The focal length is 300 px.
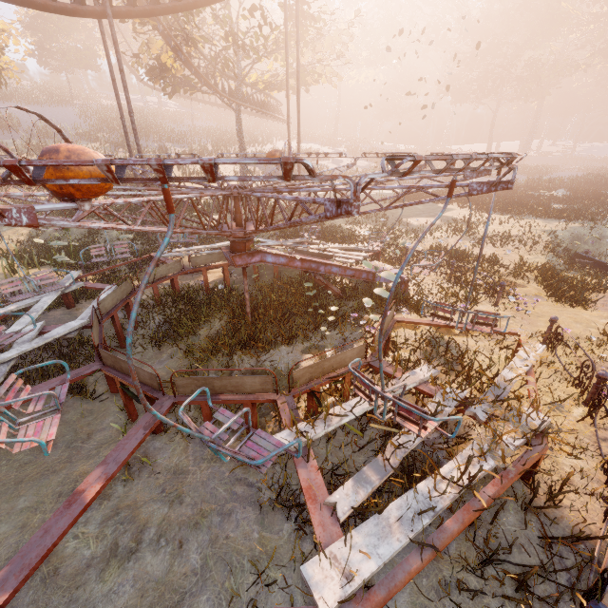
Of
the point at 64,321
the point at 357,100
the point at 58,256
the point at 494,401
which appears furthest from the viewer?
the point at 357,100

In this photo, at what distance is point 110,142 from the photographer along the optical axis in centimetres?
3494

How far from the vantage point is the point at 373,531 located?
2.96 m

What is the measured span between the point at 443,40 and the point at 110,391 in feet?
213

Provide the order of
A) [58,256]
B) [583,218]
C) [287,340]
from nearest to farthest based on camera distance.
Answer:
[287,340], [58,256], [583,218]

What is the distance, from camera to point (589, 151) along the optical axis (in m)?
74.8

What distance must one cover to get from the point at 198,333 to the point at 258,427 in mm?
3830

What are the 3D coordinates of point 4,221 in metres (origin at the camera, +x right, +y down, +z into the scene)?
(-2.13, -0.58, 2.16)

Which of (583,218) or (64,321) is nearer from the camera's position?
(64,321)

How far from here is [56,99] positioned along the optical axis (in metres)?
45.7

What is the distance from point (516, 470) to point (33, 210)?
18.1 feet

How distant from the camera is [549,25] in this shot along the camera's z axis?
132 feet

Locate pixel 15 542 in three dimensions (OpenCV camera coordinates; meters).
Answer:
(-3.59, 2.97, 3.79)

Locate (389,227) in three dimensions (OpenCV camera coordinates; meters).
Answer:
(4.55, -4.09, 16.27)

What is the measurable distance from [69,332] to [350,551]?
665cm

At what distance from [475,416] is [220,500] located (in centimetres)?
369

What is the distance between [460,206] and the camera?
2008 centimetres

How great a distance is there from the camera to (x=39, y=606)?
3230mm

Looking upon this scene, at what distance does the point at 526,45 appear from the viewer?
1615 inches

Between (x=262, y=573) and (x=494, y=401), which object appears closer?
(x=262, y=573)

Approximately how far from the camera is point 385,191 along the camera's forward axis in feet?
92.1

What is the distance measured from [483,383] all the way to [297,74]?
1519 cm

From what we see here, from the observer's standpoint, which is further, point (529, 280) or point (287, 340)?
point (529, 280)
